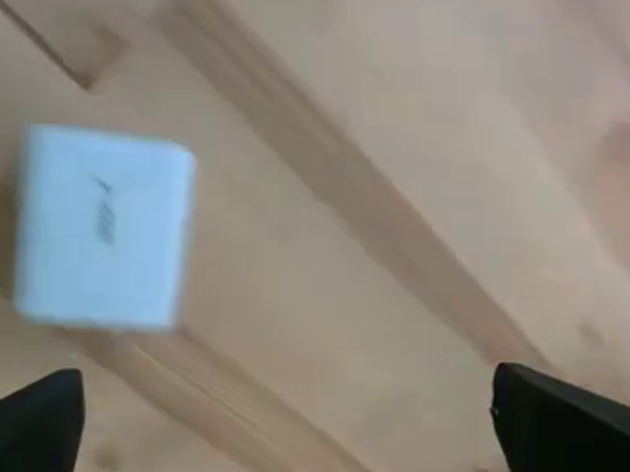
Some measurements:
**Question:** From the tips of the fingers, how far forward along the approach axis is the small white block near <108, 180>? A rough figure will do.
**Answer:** 4cm

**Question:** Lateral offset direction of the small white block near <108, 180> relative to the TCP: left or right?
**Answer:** left

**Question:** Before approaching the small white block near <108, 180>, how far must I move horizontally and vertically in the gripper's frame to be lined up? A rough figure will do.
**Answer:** 4cm to the left, then 3cm up

